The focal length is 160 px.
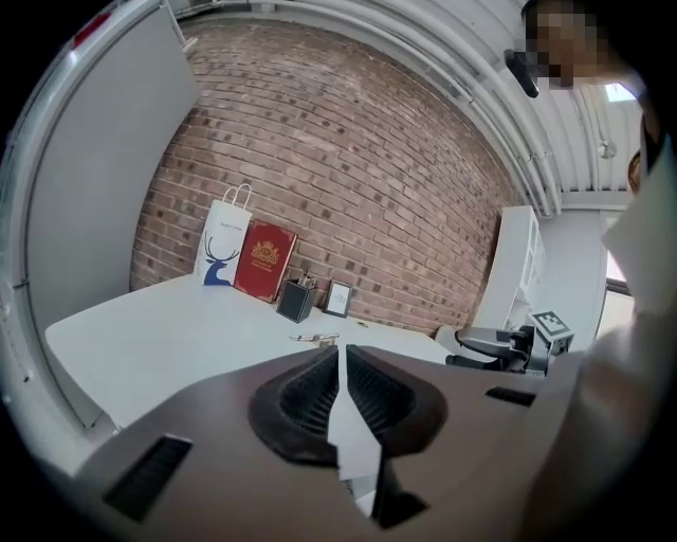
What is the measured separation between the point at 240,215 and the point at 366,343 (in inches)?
24.28

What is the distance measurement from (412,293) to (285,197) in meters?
0.793

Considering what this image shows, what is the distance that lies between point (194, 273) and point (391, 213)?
87.0 cm

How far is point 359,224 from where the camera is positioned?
698 mm

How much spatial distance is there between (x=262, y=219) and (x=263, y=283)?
0.851 feet

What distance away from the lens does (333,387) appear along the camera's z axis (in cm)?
9.6

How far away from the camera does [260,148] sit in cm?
54.0

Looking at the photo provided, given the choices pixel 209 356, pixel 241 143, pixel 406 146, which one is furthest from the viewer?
pixel 406 146

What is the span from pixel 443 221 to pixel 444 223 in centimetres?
1.5

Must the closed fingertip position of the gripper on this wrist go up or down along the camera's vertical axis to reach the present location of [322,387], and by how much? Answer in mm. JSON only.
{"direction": "down", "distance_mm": 18}

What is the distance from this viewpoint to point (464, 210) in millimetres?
864

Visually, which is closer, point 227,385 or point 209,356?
point 227,385

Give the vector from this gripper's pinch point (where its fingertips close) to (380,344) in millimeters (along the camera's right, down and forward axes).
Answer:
(147, 225, 438)

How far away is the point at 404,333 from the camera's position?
755 millimetres

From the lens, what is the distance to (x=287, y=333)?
403 mm

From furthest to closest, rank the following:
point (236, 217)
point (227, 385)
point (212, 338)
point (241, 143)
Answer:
point (241, 143) → point (236, 217) → point (212, 338) → point (227, 385)

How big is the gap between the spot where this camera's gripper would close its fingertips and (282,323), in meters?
0.395

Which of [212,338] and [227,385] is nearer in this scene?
[227,385]

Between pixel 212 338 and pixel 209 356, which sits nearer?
pixel 209 356

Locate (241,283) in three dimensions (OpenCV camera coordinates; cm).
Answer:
(-35.1, 5.1, 52.8)

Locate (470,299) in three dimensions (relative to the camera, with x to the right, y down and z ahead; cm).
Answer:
(100.4, 22.8, 100.5)

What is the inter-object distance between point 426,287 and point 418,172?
25.64 inches

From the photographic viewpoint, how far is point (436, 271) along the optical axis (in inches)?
33.82

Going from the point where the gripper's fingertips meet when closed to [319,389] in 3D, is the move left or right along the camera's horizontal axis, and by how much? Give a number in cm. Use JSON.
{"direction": "left", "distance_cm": 1.9}

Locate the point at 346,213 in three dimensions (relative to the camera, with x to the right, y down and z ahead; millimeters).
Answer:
(35, -245, 675)

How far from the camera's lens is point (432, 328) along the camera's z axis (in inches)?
36.55

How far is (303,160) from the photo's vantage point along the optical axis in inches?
23.34
